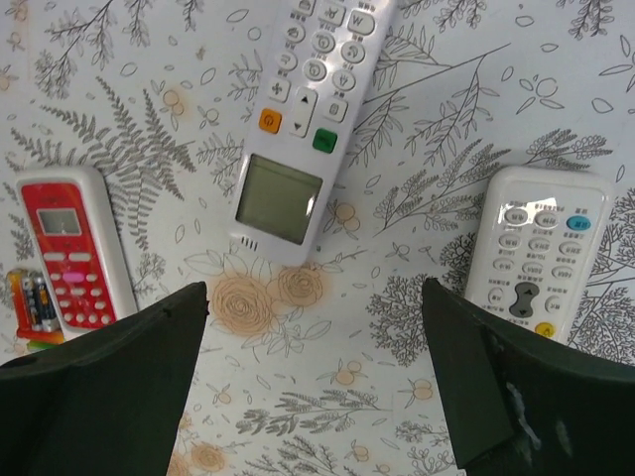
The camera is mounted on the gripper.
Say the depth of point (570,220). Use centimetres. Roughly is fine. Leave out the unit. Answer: 16
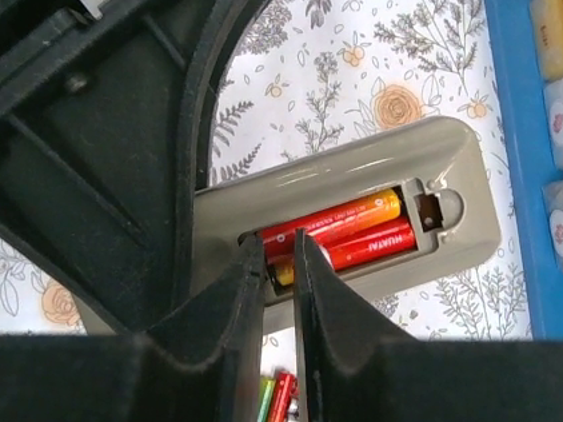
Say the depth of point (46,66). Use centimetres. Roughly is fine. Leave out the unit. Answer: 11
